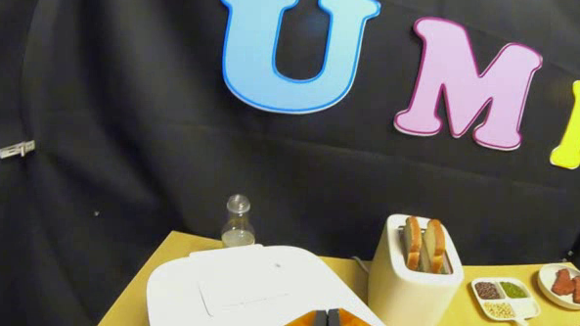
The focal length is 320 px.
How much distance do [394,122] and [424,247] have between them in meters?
0.309

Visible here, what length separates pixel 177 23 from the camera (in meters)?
0.580

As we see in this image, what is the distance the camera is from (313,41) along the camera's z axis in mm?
591

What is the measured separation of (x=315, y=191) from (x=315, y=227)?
0.105 meters

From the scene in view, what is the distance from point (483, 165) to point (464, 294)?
0.352m

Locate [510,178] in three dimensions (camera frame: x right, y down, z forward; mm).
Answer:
(564, 43, 662)

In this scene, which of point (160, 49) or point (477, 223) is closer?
point (160, 49)

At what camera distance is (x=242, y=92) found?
627 millimetres

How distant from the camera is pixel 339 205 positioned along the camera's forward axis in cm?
70.2

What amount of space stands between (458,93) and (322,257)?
526 mm

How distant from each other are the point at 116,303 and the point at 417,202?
68.9 cm

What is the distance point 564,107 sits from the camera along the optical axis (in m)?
0.586

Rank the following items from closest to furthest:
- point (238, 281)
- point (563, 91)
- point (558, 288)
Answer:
point (238, 281) < point (558, 288) < point (563, 91)

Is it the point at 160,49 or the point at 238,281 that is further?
the point at 160,49

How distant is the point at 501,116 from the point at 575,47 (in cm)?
36.0

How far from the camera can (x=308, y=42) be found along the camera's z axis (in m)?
0.592

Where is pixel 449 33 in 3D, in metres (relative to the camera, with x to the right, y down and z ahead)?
(0.335, -0.323, 0.560)

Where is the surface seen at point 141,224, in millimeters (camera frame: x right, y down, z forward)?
(-383, 174, 722)

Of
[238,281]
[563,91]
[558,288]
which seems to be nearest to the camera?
[238,281]

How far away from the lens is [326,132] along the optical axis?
2.134 ft

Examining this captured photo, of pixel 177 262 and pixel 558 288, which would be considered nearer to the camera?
pixel 177 262

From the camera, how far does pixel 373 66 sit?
0.601 m

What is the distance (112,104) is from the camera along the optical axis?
620 mm
